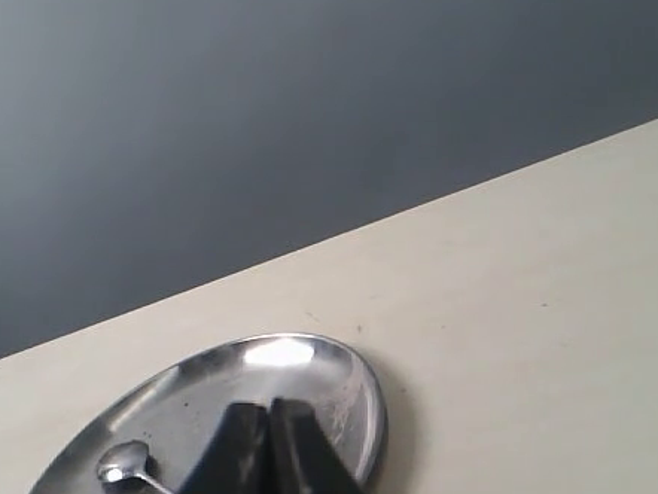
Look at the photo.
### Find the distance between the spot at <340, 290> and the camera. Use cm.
60.7 centimeters, roughly.

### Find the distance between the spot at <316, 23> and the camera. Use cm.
90.4 centimeters, roughly.

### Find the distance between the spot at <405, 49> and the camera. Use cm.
92.0 centimeters, roughly.

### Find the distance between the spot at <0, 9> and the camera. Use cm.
88.9 centimeters, roughly.

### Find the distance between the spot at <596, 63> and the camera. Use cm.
92.6 centimeters, roughly.

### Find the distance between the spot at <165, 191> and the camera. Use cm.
100.5 centimeters, roughly.

